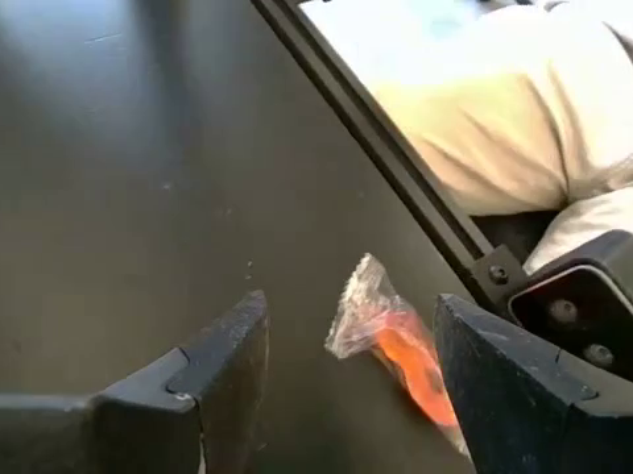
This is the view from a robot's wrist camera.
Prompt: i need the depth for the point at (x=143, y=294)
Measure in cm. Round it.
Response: That's 15 cm.

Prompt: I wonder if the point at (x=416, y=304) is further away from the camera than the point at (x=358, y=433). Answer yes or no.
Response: Yes.

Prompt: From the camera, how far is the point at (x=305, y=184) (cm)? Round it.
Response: Roughly 19 cm from the viewpoint.

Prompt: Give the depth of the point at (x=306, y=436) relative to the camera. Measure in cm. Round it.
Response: The point at (x=306, y=436) sits about 14 cm away.

